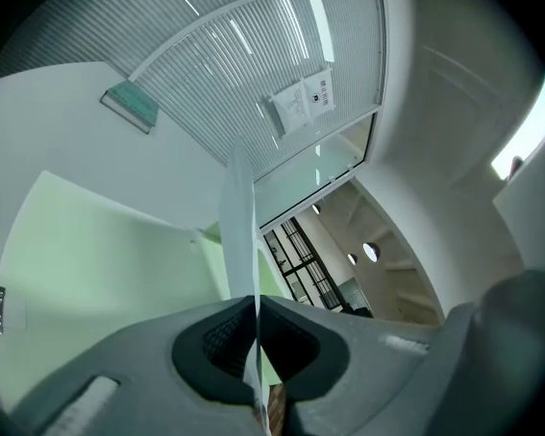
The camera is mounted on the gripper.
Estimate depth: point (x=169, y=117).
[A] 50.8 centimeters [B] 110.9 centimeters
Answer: A
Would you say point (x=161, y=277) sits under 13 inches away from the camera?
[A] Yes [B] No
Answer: A
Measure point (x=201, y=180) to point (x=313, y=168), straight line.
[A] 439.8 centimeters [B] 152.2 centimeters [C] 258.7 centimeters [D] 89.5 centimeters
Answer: B
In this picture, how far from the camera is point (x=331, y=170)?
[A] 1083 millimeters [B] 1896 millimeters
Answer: B
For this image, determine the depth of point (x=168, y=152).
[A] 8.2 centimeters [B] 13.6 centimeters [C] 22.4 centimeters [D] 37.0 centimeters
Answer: D
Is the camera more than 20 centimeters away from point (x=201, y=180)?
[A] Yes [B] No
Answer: A
